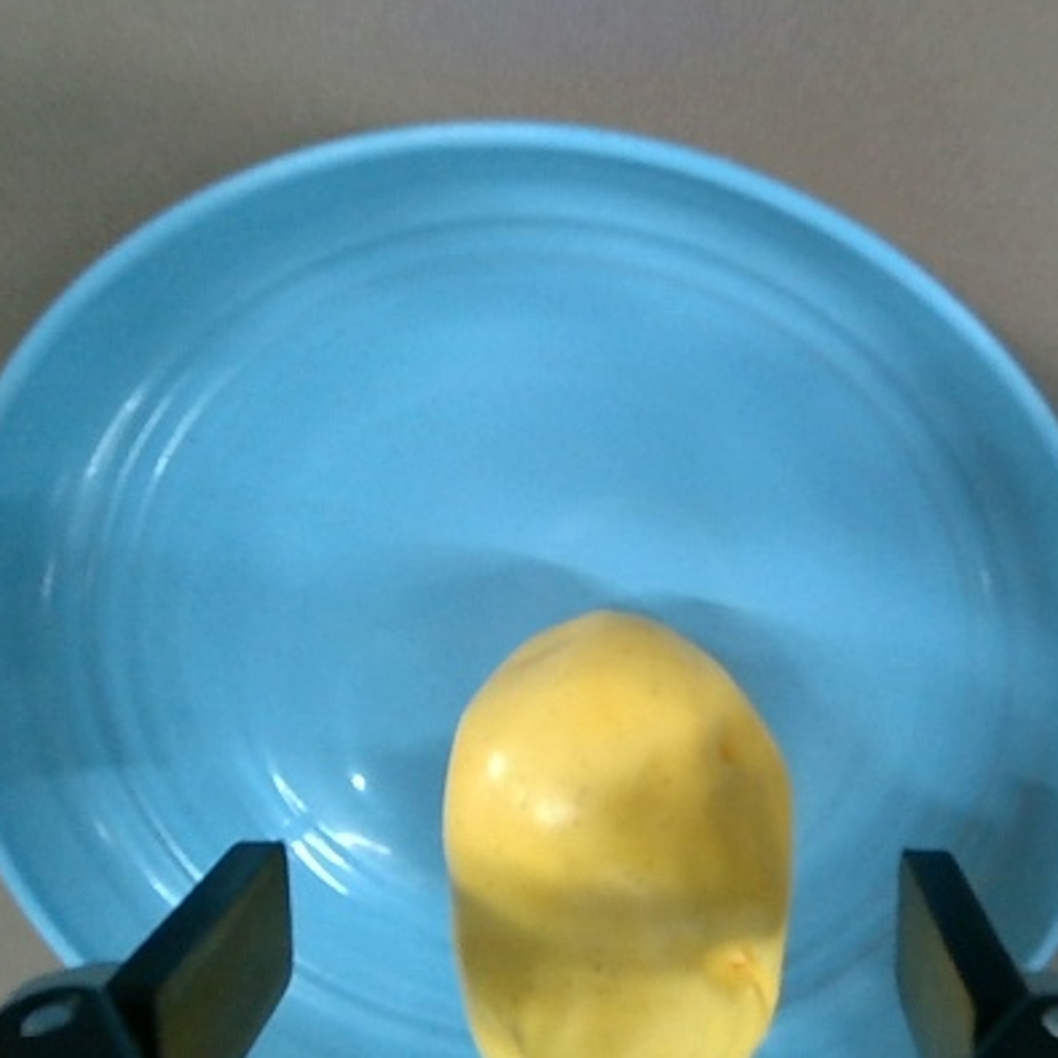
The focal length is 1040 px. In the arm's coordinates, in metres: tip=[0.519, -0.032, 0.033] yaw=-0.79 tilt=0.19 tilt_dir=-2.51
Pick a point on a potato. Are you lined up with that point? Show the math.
Potato: at (614, 895)
Going straight down, the gripper lands at: (602, 871)
Error right in the picture ≈ 0.003 m
Error up in the picture ≈ 0.012 m, ignoring height (the point only appears below the landing spot because of the viewpoint)
Picture right, in the arm's axes = (cos(yaw), sin(yaw)) = (cos(-0.79), sin(-0.79)) = (0.704, -0.710)
Picture up, in the arm's axes = (-sin(yaw), cos(yaw)) = (0.710, 0.704)
Move = error right * picture right + error up * picture up = 0.003 * (0.704, -0.710) + 0.012 * (0.710, 0.704) = (0.011, 0.006) m
Goal = tip + move = (0.519, -0.032) + (0.011, 0.006) = (0.530, -0.026) m
Distance to move = sqrt(0.011^2 + 0.006^2) = 0.013 m
Lined up (within 0.02 m)? 0.013 < 0.02, so yes
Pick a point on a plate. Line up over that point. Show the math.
Plate: at (534, 440)
Going straight down, the gripper lands at: (602, 871)
Error right in the picture ≈ -0.012 m
Error up in the picture ≈ 0.062 m
Picture right, in the arm's axes = (cos(yaw), sin(yaw)) = (cos(-0.79), sin(-0.79)) = (0.704, -0.710)
Picture up, in the arm's axes = (-sin(yaw), cos(yaw)) = (0.710, 0.704)
Move = error right * picture right + error up * picture up = -0.012 * (0.704, -0.710) + 0.062 * (0.710, 0.704) = (0.036, 0.052) m
Goal = tip + move = (0.519, -0.032) + (0.036, 0.052) = (0.555, 0.020) m
Distance to move = sqrt(0.036^2 + 0.052^2) = 0.063 m
Already lined up (within 0.02 m)? 0.063 >= 0.02, so no
